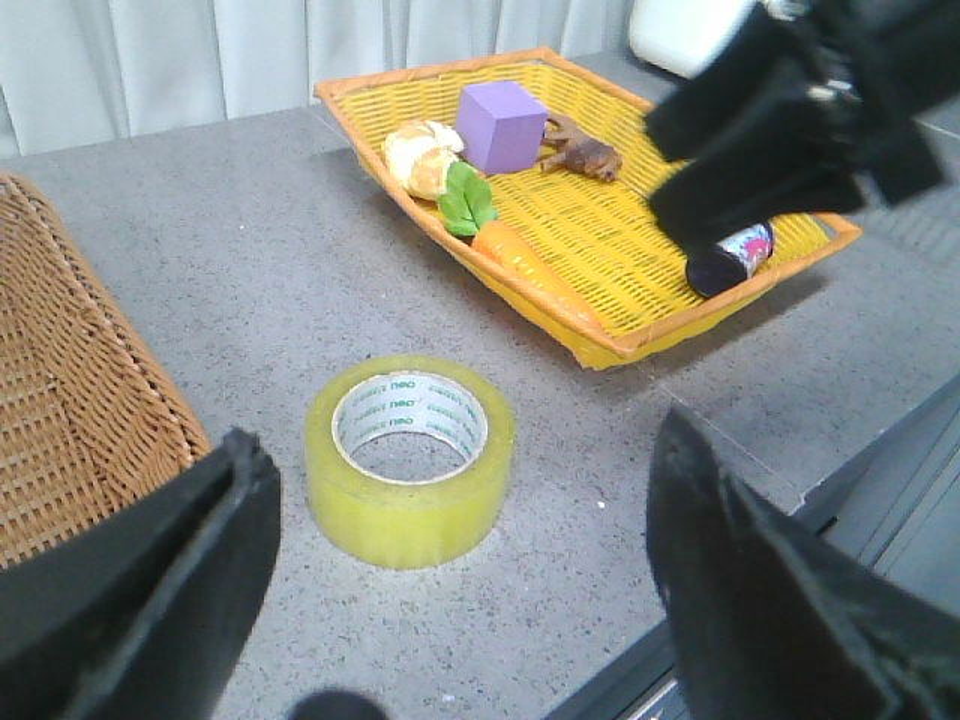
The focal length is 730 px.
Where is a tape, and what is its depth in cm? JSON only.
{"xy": [395, 524], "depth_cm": 35.3}
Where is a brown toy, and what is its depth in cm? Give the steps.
Location: (581, 153)
Opposite edges: (543, 141), (618, 153)
Apparent size = √((618 - 543)² + (153 - 141)²) = 76 px
True size ≈ 7.3 cm
Distance = focal length · true size / apparent size = 730 · 7.3 / 76 = 70.1 cm
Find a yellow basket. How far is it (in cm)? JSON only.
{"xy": [591, 228], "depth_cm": 64.4}
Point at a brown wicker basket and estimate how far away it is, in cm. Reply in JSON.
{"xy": [98, 428], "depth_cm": 39.2}
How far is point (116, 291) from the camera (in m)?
0.526
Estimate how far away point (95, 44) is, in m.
0.643
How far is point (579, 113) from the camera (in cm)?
75.2
